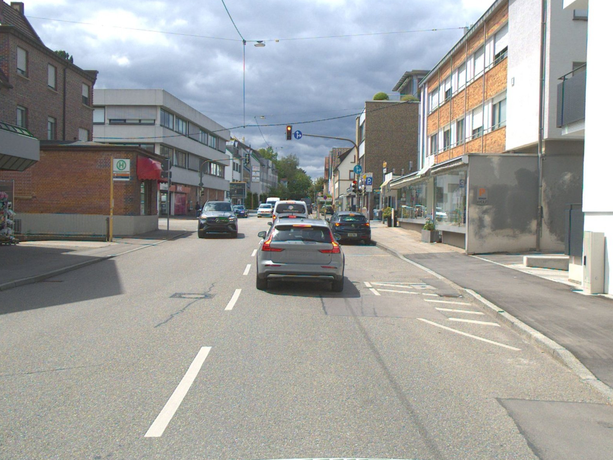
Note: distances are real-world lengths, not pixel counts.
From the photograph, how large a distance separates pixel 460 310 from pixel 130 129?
57.9 m

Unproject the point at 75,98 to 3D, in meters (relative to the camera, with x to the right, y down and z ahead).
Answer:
(-15.03, -8.17, 40.99)

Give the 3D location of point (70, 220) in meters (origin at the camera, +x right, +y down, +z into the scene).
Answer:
(-11.62, -0.47, 31.09)

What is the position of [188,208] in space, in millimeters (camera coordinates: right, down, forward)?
(-14188, -2529, 75768)

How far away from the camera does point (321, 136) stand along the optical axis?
43.0m

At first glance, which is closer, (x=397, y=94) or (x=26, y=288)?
(x=26, y=288)

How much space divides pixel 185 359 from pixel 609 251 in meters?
9.52

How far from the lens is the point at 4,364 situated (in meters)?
6.64

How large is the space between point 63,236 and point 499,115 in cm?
1988

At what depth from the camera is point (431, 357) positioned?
7.14 meters

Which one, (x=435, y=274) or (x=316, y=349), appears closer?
(x=316, y=349)

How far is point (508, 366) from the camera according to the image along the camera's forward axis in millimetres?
6883

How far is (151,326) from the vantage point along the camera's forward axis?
874 centimetres

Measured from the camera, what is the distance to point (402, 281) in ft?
51.2

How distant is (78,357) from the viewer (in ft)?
22.5

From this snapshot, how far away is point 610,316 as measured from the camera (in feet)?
32.2

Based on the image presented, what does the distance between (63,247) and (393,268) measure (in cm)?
1247

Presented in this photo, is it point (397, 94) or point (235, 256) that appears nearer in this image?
point (235, 256)

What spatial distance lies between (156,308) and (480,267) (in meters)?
10.9

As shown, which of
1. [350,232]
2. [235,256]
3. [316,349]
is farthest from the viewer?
[350,232]

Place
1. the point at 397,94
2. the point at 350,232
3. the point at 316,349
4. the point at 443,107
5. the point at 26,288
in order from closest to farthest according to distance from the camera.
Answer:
the point at 316,349 → the point at 26,288 → the point at 350,232 → the point at 443,107 → the point at 397,94

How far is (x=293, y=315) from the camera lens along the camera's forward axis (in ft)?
32.4

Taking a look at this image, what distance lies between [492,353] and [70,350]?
487 centimetres
